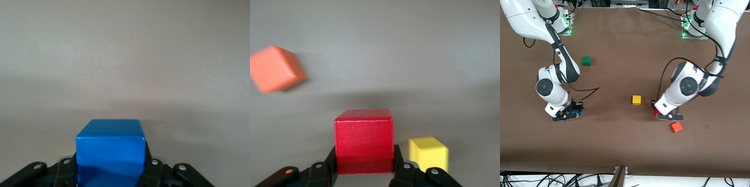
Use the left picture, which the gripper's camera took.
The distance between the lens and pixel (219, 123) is 21.5 centimetres.
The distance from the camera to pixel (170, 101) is 21.6 centimetres.
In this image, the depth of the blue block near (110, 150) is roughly 10.6 centimetres.
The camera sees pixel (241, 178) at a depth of 22.0 centimetres.
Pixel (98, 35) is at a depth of 21.5 centimetres.
